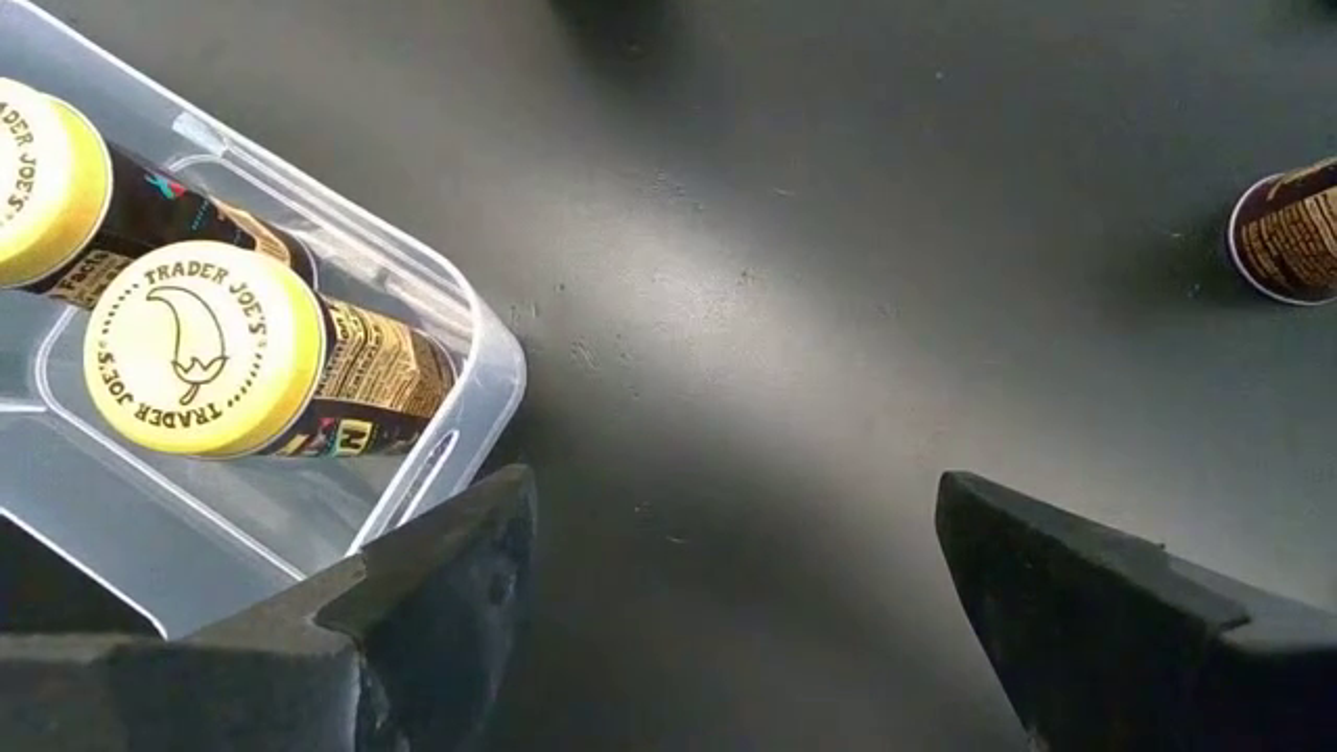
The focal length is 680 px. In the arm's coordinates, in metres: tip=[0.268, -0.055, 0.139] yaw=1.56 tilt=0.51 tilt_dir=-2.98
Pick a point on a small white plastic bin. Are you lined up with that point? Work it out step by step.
Small white plastic bin: at (197, 533)
Where the gripper would land: (743, 486)
Offset right in the image ~ -0.202 m
Offset up in the image ~ -0.018 m
Image right, in the arm's axes = (cos(yaw), sin(yaw)) = (cos(1.56), sin(1.56)) = (0.011, 1.000)
Image up, in the arm's axes = (-sin(yaw), cos(yaw)) = (-1.000, 0.011)
Move = offset right * image right + offset up * image up = -0.202 * (0.011, 1.000) + (-0.018) * (-1.000, 0.011) = (0.016, -0.202) m
Target = tip + move = (0.268, -0.055) + (0.016, -0.202) = (0.284, -0.257) m
Distance to move = sqrt(0.016**2 + (-0.202)**2) = 0.203 m
Lined up (within 0.02 m)? 0.203 >= 0.02, so no
